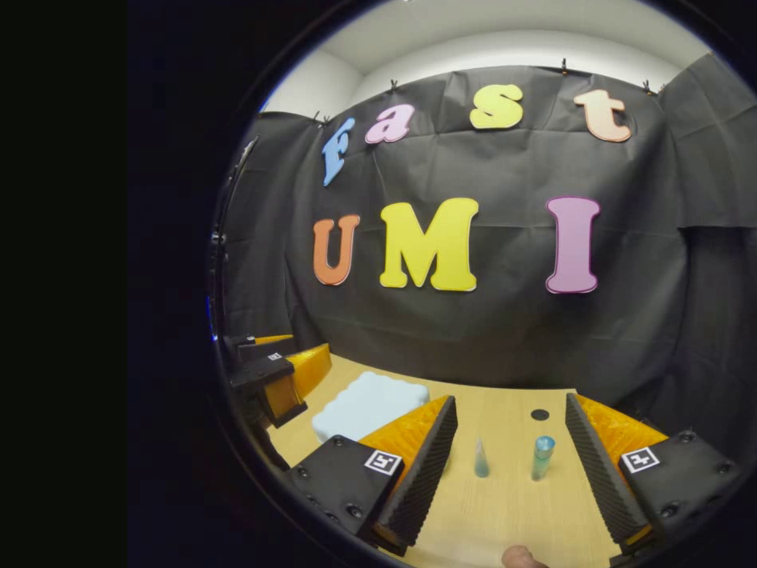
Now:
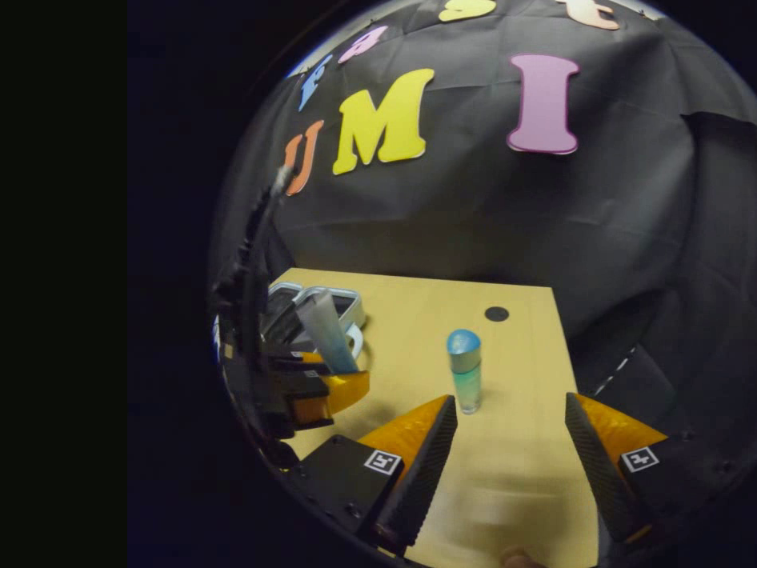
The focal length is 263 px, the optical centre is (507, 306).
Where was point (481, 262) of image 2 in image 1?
[520, 373]
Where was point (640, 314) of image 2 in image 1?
[648, 400]
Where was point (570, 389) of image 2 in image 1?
hidden
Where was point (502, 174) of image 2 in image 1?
[540, 309]
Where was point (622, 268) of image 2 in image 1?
[632, 368]
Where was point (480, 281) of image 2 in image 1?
[522, 387]
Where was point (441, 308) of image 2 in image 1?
[493, 414]
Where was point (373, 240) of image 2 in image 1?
[424, 352]
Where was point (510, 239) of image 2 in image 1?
[544, 355]
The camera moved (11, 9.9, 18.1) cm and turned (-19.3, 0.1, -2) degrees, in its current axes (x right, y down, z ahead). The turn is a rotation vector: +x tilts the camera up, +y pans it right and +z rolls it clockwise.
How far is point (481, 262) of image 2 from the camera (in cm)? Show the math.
In image 1: (520, 373)
Lens distortion: too large to triangulate
Depth ≈ 71.8 cm
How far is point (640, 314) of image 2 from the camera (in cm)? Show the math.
In image 1: (648, 400)
Lens distortion: too large to triangulate
Depth ≈ 78.2 cm
